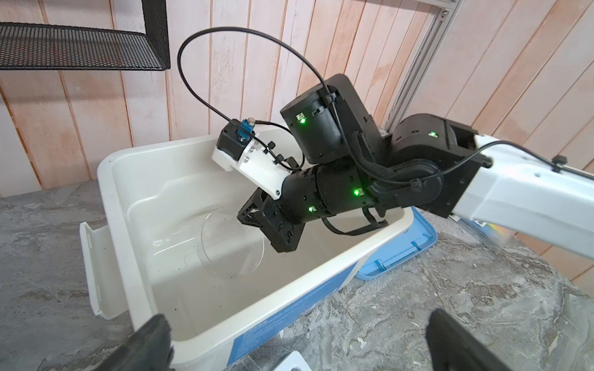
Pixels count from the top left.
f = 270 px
In this image, the depth of the point at (91, 105) is roughly 423 mm.
Measured from the camera, the closer of the point at (268, 77) and the point at (241, 313) is the point at (241, 313).
In the comparison between the point at (319, 14) and the point at (314, 307), the closer to the camera is the point at (314, 307).
In camera coordinates, the point at (130, 342) has a depth of 81 mm.
The point at (77, 74) lies at roughly 390 mm from the camera.
